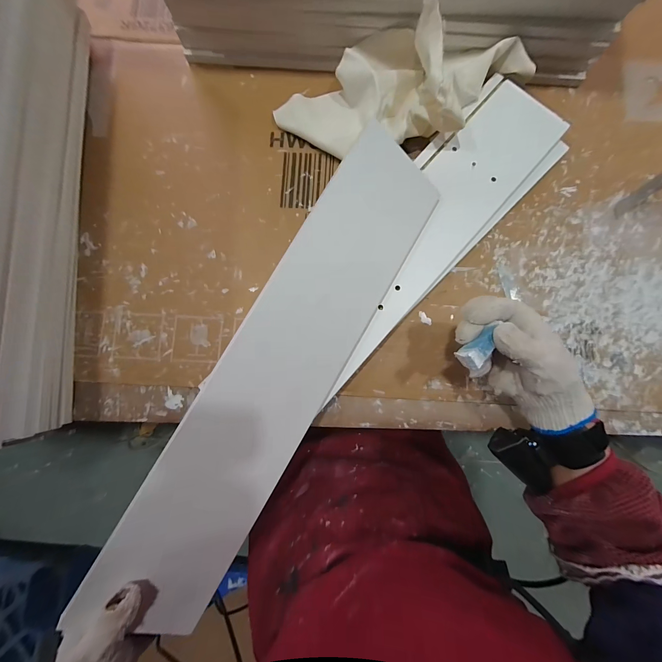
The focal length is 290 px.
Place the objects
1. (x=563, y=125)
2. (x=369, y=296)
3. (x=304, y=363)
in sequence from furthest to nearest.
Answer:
(x=563, y=125), (x=369, y=296), (x=304, y=363)

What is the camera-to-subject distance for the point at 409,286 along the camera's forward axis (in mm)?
356

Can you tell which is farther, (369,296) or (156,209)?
(156,209)

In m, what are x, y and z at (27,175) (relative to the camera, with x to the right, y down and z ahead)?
(-0.323, -0.166, 0.310)

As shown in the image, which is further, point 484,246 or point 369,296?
point 484,246

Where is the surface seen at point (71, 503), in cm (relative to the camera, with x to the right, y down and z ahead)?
(-99.1, 65.9, 110.9)

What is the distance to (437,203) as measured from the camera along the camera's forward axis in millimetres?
363

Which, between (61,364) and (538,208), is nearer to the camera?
(61,364)

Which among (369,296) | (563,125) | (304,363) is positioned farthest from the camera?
(563,125)

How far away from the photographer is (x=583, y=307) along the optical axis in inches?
14.68

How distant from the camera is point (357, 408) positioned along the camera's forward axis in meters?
0.36

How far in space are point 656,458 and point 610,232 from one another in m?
1.23

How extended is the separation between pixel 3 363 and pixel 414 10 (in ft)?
1.97

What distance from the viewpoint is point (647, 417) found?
36.0cm

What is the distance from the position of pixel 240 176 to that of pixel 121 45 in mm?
274

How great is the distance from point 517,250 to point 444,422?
24.3 centimetres

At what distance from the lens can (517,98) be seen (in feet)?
1.24

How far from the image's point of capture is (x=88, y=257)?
1.269 feet

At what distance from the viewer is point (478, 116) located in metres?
0.38

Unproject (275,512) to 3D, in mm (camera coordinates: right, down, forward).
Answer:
(-71, 232, 372)

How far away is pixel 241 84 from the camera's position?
0.42m

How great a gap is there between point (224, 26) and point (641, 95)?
22.58 inches

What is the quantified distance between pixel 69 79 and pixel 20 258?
250 mm
